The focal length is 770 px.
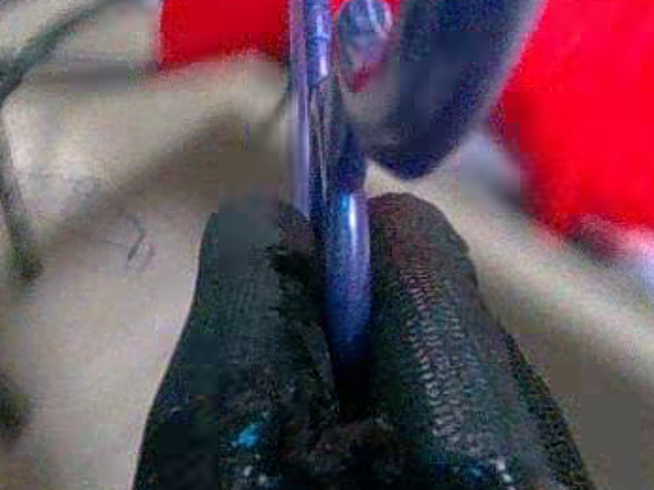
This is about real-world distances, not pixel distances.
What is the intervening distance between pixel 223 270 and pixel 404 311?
18 mm

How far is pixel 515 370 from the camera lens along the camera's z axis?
67 millimetres

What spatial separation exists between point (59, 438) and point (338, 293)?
3.028 feet

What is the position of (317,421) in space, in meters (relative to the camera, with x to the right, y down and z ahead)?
(-0.001, 0.014, 0.062)

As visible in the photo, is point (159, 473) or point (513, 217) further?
point (513, 217)

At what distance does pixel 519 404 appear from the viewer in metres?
0.063

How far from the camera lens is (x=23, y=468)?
34.72 inches

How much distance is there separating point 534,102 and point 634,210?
0.054 meters

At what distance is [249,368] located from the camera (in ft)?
0.203

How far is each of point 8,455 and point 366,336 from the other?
0.928 m

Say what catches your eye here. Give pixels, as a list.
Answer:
- purple hanger (317, 89)

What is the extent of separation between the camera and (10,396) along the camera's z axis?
0.930 meters

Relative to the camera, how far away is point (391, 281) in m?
0.073

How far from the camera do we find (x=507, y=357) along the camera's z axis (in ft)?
0.223

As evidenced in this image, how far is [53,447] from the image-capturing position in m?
0.902

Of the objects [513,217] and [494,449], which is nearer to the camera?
[494,449]

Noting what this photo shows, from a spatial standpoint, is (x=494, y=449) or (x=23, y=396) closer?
(x=494, y=449)

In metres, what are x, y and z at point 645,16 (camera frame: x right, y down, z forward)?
(0.151, -0.109, 0.363)
